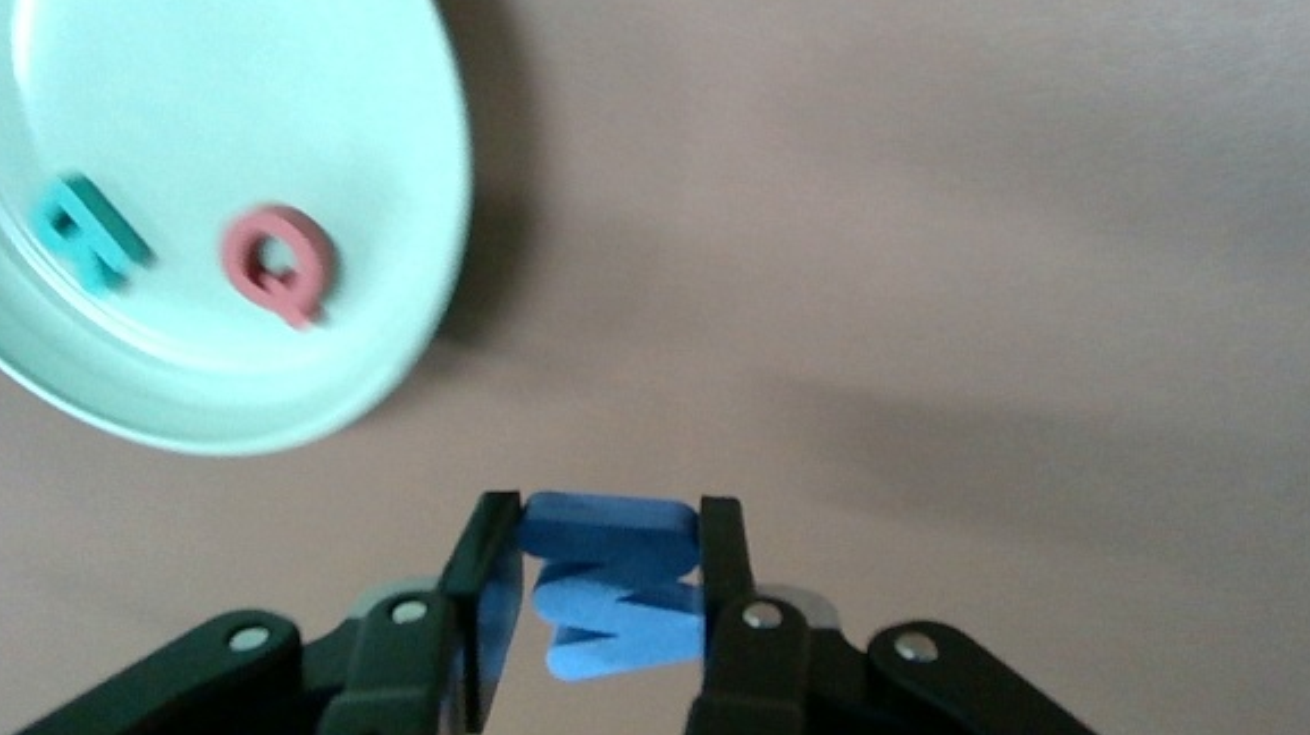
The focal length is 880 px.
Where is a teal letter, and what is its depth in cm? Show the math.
Position in the image: (94, 230)
Opposite edges: (48, 192), (129, 281)
Span in the image = √((129 - 48)² + (281 - 192)²) = 120 px
True span ≈ 3.5 cm
Depth = focal length × true span / span in the image = 880 × 3.5 / 120 = 25.7 cm
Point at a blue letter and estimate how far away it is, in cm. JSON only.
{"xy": [609, 586], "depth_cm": 15.6}
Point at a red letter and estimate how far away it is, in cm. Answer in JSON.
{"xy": [280, 262], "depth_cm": 26.5}
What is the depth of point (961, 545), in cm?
26.0
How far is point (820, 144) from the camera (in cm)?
23.0
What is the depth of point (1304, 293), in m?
0.219
